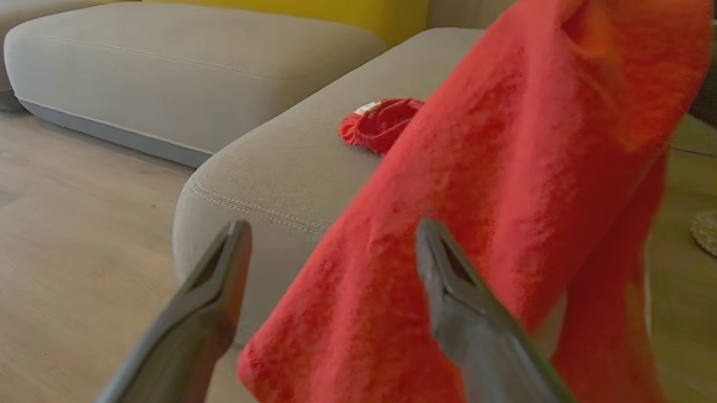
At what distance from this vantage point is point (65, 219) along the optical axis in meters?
0.986

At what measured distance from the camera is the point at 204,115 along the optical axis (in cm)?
98.8

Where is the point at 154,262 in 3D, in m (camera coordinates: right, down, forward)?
(-0.439, 0.130, 0.888)

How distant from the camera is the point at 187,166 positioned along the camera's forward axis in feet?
3.957

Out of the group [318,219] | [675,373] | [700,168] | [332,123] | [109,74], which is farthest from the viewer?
[700,168]

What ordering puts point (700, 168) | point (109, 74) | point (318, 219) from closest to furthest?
point (318, 219) → point (109, 74) → point (700, 168)

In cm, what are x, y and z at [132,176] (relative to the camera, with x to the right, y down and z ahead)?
(-63.7, -7.0, 114.9)

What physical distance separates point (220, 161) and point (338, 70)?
0.543 metres

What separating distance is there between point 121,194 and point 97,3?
0.955 metres

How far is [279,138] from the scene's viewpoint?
57.6cm

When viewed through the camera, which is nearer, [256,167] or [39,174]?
[256,167]

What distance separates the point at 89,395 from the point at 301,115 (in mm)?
536

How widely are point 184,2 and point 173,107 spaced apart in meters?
0.725

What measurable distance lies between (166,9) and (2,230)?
817 mm

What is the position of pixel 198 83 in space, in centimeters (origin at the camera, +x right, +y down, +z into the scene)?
(-37.6, -27.6, 95.2)

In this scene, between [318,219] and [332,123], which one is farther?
[332,123]

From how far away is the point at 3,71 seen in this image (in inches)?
52.36

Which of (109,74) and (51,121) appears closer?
(109,74)

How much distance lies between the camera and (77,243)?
919 millimetres

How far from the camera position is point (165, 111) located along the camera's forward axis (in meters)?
1.043

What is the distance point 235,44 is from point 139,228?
508 millimetres

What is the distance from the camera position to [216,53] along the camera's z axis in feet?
3.203

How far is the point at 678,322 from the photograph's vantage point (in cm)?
80.9
